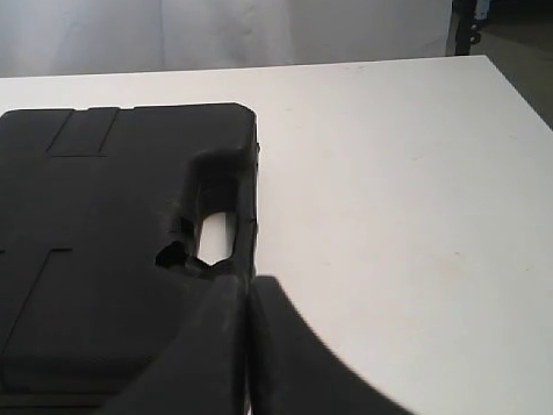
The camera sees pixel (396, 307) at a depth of 0.373 m.
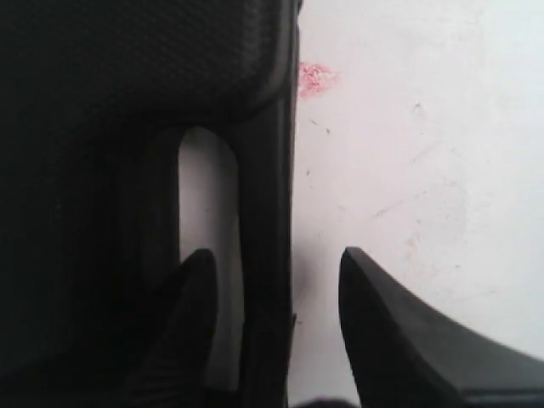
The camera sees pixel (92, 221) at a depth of 0.094 m.
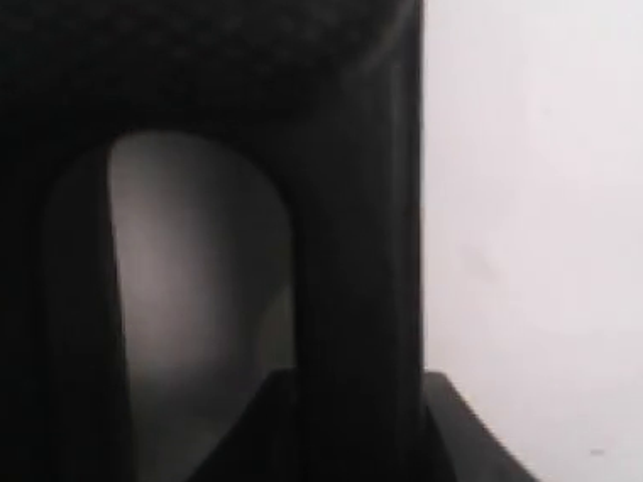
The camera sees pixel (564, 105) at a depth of 0.117 m.
